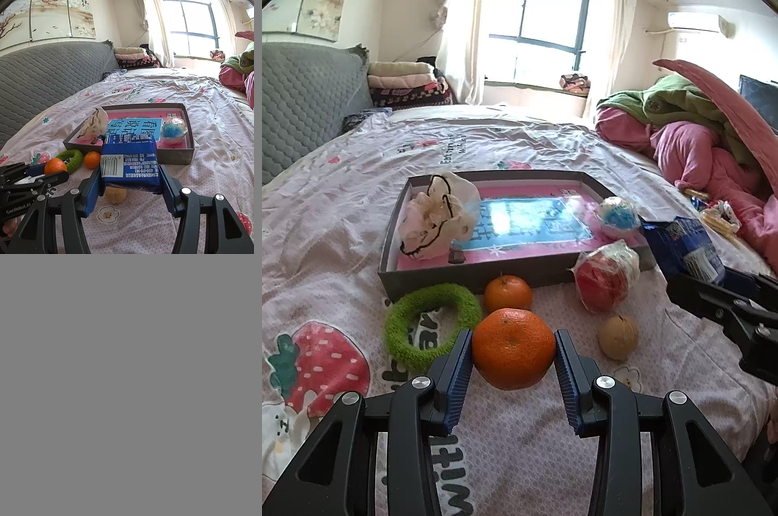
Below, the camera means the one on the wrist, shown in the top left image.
Tell me how far into the scene the surface at (67, 189) sits, measured from the camera.
A. 12.9 inches
B. 7.6 inches
B. 7.6 inches
Tell me how far into the scene the blue snack packet seen at (130, 162) sits, measured from the camera.
A. 17.2 inches
B. 4.0 inches
C. 8.3 inches
D. 35.7 inches
B. 4.0 inches
Tell me how far into the scene the surface at (203, 150) sits, measured from the camera.
A. 8.2 inches
B. 14.4 inches
A. 8.2 inches
